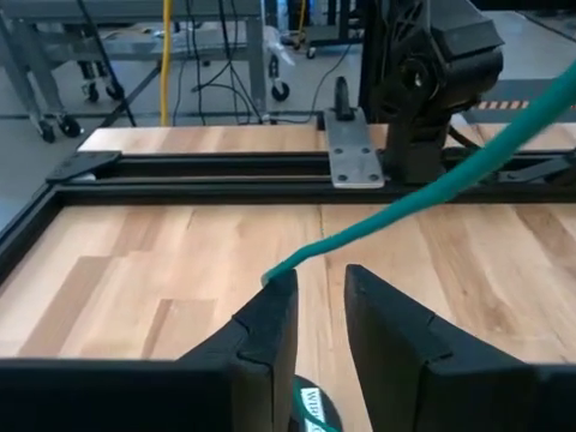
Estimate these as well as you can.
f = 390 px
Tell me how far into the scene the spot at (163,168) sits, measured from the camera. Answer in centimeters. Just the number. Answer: 43.6
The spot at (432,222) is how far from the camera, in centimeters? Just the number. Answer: 36.8
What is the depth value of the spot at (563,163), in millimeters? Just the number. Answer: 369
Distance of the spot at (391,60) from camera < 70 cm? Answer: yes
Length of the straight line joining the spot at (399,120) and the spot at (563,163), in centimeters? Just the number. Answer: 16.9
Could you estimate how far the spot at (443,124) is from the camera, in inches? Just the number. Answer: 13.8
